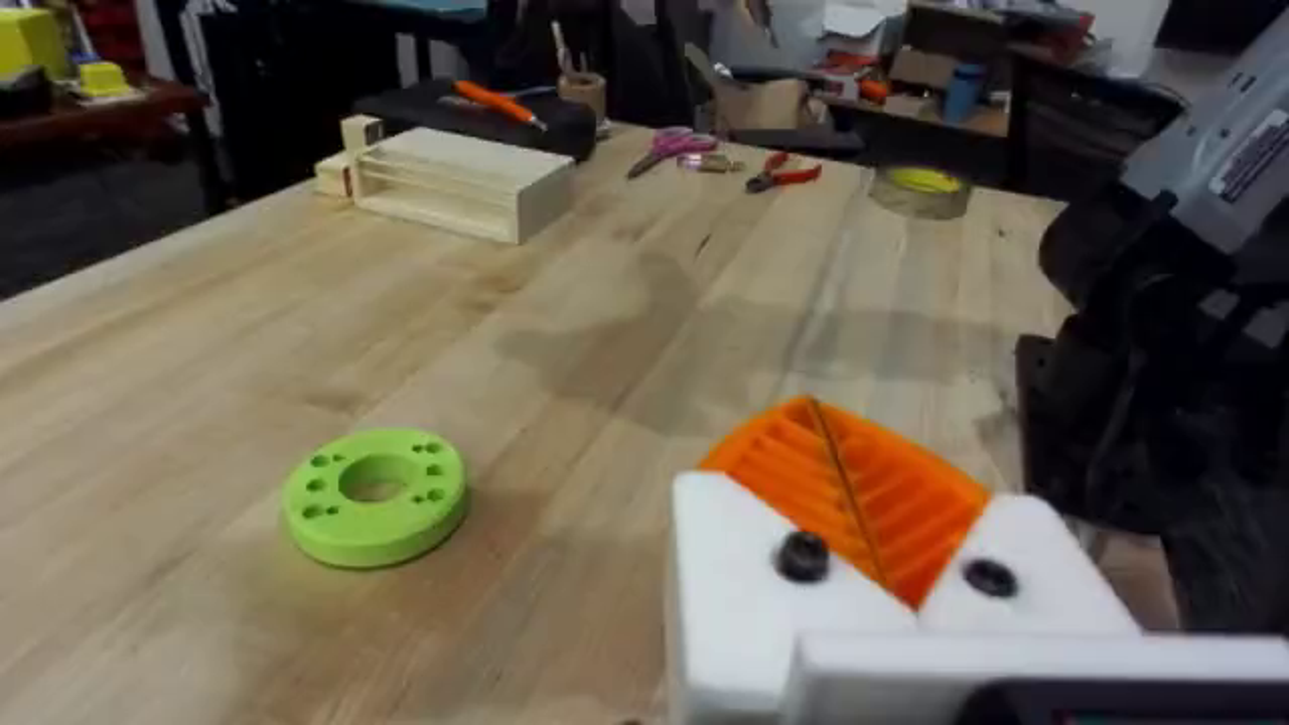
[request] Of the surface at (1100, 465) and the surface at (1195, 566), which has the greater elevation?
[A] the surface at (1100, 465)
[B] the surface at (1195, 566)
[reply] A
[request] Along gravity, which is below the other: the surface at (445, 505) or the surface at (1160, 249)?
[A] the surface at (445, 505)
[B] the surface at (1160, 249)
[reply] A
